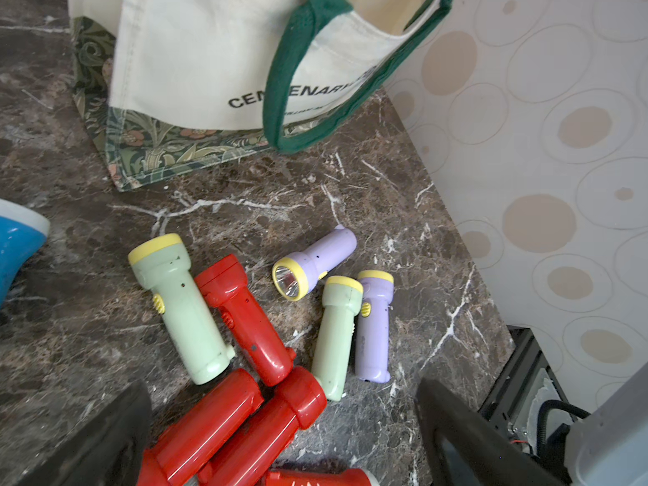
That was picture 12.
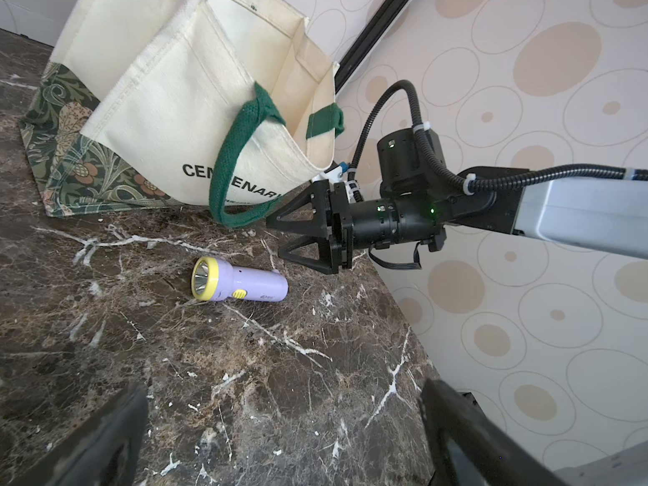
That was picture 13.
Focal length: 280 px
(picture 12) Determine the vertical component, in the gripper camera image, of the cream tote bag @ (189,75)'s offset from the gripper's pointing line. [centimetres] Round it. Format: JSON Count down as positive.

{"down_cm": -9}

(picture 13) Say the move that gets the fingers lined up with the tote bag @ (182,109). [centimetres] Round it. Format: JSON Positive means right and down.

{"right_cm": -8, "down_cm": -7}

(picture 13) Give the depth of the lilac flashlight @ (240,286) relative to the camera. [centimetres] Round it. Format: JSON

{"value_cm": 32}

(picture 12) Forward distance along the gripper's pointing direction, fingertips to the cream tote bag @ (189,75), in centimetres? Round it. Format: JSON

{"value_cm": 15}

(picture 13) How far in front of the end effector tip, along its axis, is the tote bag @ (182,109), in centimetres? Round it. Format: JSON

{"value_cm": 18}

